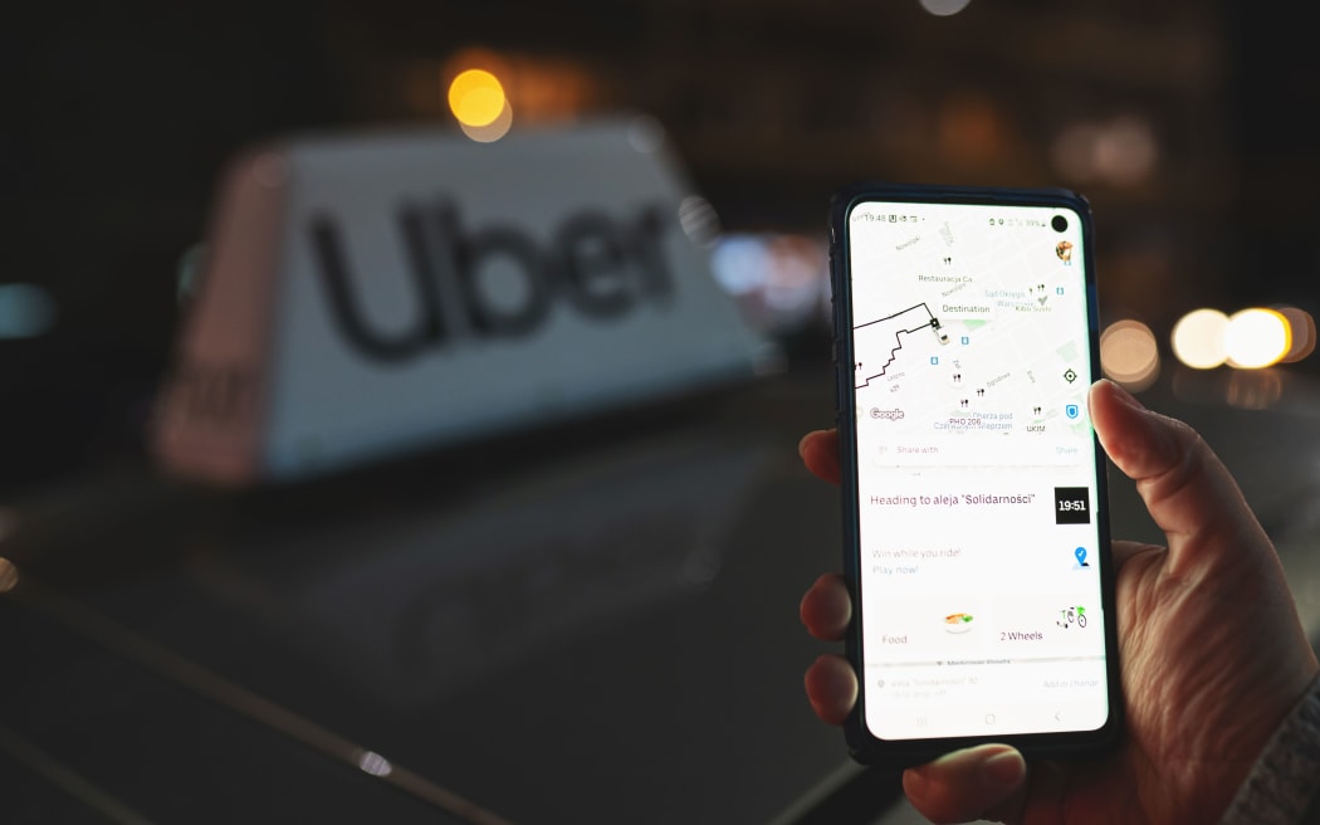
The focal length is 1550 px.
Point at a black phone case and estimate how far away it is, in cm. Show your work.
Position in the image: (849, 483)
Edge pixels: (920, 186), (979, 741)
Apparent size = √((979 − 920)² + (741 − 186)²) = 558 px
Actual size ≈ 14.8 cm
Distance from the camera = focal length × actual size ÷ apparent size = 1550 × 14.8 ÷ 558 = 41.1 cm
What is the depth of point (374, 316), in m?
0.750
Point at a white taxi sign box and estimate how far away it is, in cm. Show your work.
Position in the image: (439, 298)
Edge pixels: (180, 346), (703, 250)
Apparent size = √((703 − 180)² + (346 − 250)²) = 532 px
Actual size ≈ 26.7 cm
Distance from the camera = focal length × actual size ÷ apparent size = 1550 × 26.7 ÷ 532 = 77.8 cm
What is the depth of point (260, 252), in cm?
74.6
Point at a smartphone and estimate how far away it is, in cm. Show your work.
Position in the image: (973, 473)
Edge pixels: (953, 188), (988, 738)
Apparent size = √((988 − 953)² + (738 − 188)²) = 551 px
Actual size ≈ 14.8 cm
Distance from the camera = focal length × actual size ÷ apparent size = 1550 × 14.8 ÷ 551 = 41.6 cm
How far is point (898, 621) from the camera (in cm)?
41.3
